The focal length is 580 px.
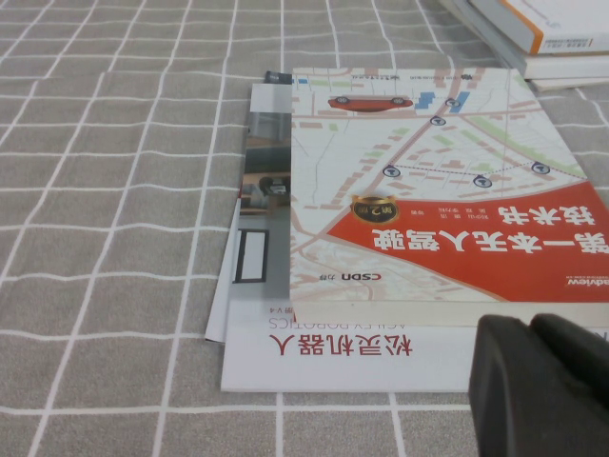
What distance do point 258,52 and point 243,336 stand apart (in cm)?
33.0

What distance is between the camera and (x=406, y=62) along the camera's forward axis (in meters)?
0.501

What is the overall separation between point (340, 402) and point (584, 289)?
0.122m

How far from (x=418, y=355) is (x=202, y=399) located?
0.324 feet

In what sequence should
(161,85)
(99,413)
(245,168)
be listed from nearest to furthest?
(99,413) < (245,168) < (161,85)

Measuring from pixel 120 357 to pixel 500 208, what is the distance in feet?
0.683

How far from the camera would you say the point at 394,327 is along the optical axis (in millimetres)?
274

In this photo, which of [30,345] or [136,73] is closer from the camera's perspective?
[30,345]

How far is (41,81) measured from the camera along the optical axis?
496 millimetres

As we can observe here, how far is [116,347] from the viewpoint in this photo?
280 mm

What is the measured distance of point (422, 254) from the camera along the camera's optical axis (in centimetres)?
28.4

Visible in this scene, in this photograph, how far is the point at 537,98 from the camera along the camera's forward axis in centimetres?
44.5

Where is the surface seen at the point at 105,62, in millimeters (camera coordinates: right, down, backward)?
(-181, -154, -523)

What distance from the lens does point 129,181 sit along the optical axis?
1.260 feet

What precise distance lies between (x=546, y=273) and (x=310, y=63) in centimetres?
31.0

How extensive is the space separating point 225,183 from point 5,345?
0.522 feet

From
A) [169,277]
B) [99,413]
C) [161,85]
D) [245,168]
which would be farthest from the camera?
[161,85]

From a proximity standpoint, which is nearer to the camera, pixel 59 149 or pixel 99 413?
pixel 99 413

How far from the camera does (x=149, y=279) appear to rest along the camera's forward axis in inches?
12.37

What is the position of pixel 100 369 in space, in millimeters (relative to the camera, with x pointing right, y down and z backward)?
(-96, 63, -270)

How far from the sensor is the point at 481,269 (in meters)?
0.275

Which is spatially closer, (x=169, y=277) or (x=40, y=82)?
(x=169, y=277)

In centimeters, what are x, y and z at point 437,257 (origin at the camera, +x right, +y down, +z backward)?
(6.3, 1.1, -28.2)
